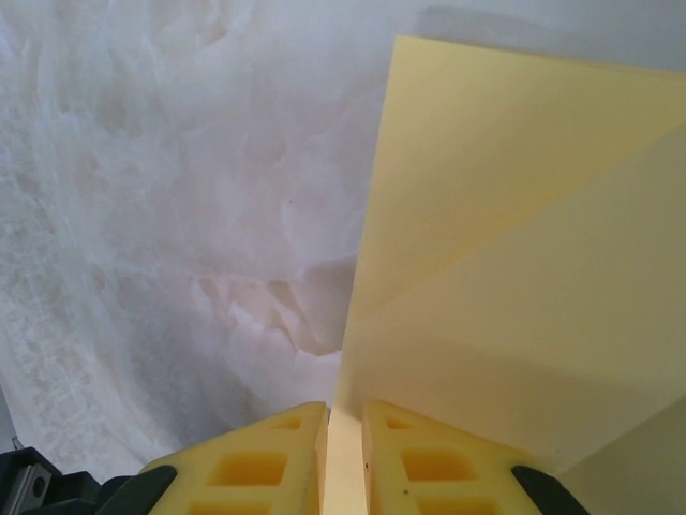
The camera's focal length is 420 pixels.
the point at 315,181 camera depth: 9.8 cm
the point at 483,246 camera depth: 7.1 cm
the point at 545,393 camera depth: 7.1 cm
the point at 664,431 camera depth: 6.4 cm
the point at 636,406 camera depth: 6.4 cm
